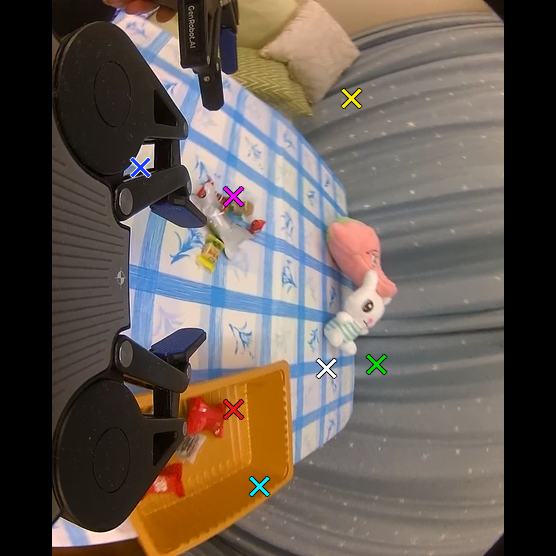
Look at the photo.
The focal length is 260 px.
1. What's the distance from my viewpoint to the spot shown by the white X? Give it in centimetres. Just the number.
58.2
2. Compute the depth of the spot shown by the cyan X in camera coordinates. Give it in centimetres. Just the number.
29.2
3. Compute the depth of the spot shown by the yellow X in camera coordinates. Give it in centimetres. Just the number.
96.3
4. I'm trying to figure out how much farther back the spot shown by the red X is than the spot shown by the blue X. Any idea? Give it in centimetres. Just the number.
8.9
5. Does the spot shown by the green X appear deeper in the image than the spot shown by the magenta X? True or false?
True.
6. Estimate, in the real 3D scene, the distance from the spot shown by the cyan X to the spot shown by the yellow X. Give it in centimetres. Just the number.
139.0
